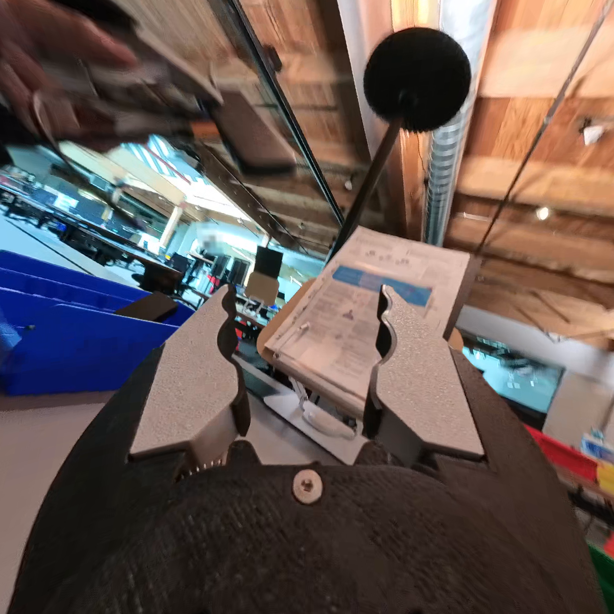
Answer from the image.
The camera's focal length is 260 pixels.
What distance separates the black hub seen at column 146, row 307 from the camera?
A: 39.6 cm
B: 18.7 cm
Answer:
A
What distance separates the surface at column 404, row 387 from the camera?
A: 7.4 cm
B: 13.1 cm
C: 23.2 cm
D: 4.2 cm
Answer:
A
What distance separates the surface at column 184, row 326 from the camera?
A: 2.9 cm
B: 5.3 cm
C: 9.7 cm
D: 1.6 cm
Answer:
C
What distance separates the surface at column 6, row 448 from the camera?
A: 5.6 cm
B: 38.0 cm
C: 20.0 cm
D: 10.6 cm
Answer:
C
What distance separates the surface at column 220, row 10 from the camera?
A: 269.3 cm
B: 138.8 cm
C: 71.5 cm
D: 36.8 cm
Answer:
A
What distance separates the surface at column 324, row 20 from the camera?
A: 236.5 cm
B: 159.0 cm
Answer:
A
